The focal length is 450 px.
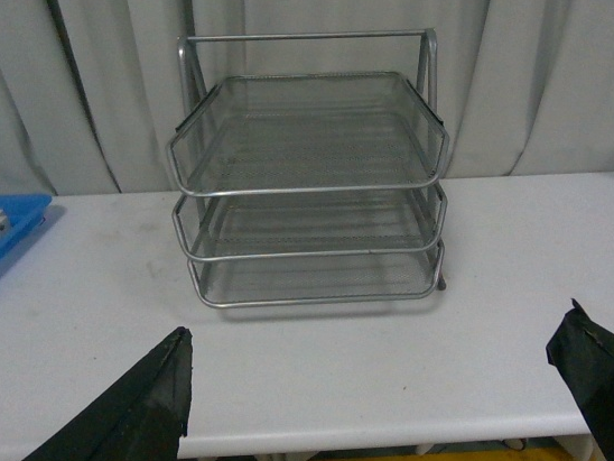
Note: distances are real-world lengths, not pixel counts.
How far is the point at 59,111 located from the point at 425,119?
53.4cm

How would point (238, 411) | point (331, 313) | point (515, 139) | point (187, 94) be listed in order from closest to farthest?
point (238, 411) < point (331, 313) < point (187, 94) < point (515, 139)

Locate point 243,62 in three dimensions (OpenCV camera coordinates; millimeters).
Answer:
(-92, -246, 652)

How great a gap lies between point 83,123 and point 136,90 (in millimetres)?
104

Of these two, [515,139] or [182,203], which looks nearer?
[182,203]

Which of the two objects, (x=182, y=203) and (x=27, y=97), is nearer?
(x=182, y=203)

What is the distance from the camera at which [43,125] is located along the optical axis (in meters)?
0.682

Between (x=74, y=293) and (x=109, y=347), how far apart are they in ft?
0.385

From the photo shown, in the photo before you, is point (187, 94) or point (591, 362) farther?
point (187, 94)

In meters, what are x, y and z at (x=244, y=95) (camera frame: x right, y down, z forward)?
(-0.094, -0.204, 0.678)

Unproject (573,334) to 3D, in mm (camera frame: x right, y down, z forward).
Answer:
(57, 22, 93)

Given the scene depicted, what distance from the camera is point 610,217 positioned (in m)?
0.644

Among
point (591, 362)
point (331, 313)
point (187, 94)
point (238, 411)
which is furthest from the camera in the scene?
point (187, 94)

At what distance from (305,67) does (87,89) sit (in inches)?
12.44

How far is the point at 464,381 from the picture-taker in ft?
1.346

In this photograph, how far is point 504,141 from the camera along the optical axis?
2.332ft

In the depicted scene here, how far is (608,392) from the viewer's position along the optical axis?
0.082 metres

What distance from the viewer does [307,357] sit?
447 mm

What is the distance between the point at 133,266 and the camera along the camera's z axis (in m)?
0.588

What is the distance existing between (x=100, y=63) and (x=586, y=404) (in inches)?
27.64

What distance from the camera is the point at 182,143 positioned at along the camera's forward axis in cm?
47.9

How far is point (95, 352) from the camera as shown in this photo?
0.464 m

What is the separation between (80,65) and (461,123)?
57.1 centimetres
